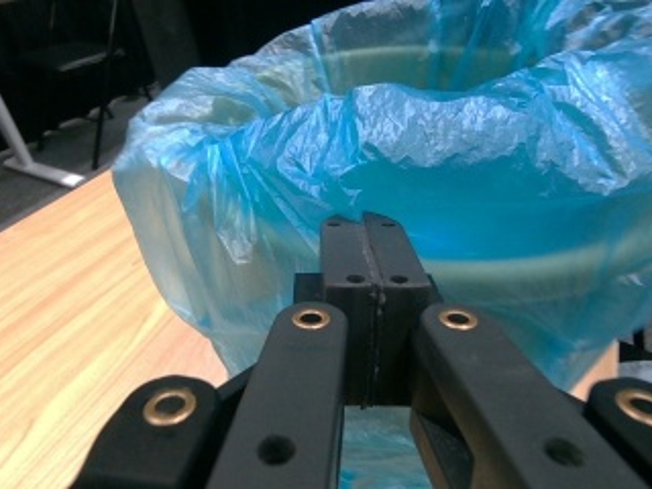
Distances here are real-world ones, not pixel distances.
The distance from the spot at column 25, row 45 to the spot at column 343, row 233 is 243.0 cm.
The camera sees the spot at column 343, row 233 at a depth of 10.3 cm.
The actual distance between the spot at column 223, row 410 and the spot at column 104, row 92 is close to 215.3 cm.
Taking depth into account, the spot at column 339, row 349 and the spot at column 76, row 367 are 34.6 cm apart.
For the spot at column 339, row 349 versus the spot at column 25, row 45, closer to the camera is the spot at column 339, row 349.
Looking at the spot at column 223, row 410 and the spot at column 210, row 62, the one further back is the spot at column 210, row 62.
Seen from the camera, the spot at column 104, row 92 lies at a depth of 187.9 cm.
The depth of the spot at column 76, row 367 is 34.0 cm.
